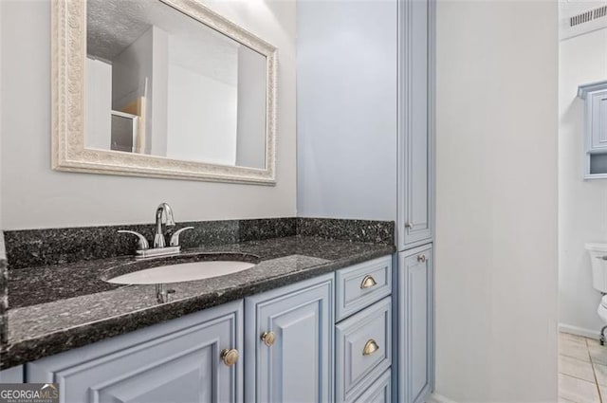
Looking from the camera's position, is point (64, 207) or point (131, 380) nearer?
point (131, 380)

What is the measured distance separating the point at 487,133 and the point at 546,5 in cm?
59

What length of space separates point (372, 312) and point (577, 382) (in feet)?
5.59

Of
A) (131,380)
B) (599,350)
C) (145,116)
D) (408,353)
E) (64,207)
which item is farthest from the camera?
(599,350)

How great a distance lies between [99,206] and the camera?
3.13ft

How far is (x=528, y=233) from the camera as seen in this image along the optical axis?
4.60 feet

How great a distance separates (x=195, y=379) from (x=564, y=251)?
317cm

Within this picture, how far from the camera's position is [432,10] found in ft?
5.32

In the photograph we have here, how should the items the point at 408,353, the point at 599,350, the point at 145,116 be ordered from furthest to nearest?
1. the point at 599,350
2. the point at 408,353
3. the point at 145,116

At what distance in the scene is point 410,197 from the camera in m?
1.39

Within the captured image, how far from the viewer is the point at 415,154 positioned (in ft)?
4.74

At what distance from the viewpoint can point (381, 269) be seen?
1218 mm

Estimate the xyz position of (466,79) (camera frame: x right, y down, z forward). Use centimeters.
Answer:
(82, -62, 154)

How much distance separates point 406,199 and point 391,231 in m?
0.17

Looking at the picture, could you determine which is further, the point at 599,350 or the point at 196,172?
the point at 599,350

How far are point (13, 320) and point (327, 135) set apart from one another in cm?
133

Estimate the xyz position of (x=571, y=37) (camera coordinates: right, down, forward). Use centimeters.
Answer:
(225, -138, 257)

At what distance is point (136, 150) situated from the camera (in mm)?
1049

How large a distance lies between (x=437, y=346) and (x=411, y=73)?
139 centimetres

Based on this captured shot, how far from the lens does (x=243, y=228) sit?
1.39 m

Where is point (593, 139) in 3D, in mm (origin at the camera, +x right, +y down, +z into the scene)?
(2275, -484, 2396)

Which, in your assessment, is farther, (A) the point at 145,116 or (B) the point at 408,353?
(B) the point at 408,353

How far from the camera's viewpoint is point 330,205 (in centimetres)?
152
